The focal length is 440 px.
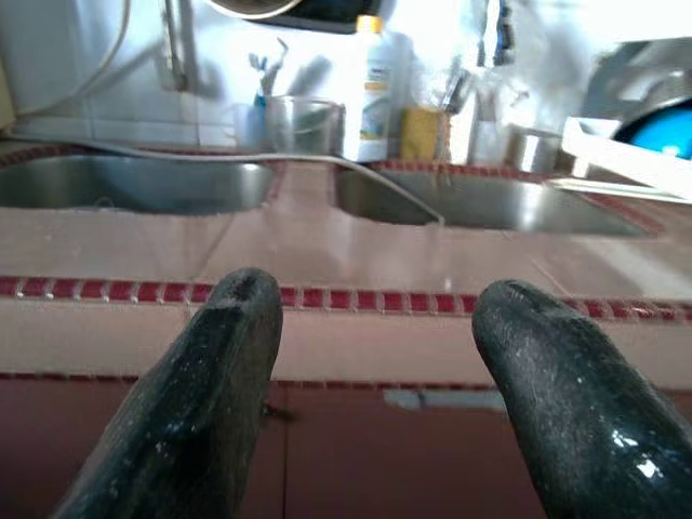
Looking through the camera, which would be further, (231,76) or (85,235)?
(231,76)

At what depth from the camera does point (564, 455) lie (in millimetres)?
65

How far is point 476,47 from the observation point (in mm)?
650

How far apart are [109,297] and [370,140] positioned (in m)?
0.540

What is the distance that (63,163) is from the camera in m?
0.728

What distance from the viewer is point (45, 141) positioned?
2.468 ft

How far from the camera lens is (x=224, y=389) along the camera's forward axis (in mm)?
62

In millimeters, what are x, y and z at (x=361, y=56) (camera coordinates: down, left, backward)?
(-321, -24, -693)

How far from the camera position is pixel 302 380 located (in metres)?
0.346

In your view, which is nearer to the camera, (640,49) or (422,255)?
(422,255)

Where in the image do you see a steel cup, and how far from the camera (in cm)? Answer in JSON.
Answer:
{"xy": [297, 120], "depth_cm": 70.5}

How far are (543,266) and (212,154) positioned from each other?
595mm

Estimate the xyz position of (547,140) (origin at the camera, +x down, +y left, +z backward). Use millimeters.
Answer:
(-213, -367, -785)

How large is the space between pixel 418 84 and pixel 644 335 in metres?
0.558

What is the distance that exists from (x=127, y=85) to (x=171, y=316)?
64.4cm

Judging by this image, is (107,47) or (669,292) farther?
(107,47)

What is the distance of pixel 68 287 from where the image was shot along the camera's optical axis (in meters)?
0.321

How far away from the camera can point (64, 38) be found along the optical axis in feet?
2.446
